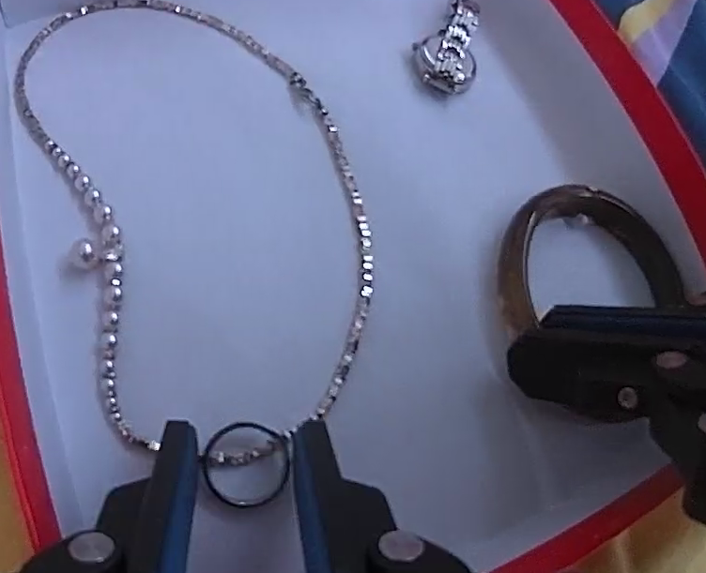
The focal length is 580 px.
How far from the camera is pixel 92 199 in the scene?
5.50 inches

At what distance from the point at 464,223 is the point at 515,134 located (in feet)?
0.153

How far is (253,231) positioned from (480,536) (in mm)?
100

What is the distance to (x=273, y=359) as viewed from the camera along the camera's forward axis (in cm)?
13.9

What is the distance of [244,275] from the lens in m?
0.145

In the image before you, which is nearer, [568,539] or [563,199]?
[568,539]

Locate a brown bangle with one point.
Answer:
(583,255)

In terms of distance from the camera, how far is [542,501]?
0.475ft

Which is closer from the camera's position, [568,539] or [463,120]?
[568,539]

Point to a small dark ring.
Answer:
(245, 477)

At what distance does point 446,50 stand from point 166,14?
3.88 inches

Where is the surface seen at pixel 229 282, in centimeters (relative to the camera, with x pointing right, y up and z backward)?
(-3.1, 0.1, -14.3)

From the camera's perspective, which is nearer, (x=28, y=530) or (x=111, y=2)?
(x=28, y=530)

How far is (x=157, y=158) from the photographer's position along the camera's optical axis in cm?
15.1

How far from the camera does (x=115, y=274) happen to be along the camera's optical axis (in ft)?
0.440

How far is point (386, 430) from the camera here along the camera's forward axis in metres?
0.140

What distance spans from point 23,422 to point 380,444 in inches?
3.27

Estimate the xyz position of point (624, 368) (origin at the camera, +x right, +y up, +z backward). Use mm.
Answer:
(63, -18, -121)

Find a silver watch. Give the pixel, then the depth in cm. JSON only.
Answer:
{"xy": [449, 56], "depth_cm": 19.2}

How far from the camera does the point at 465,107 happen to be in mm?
192

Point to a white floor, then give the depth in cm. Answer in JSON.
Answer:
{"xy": [215, 144], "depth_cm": 15.8}

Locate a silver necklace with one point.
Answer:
(353, 183)
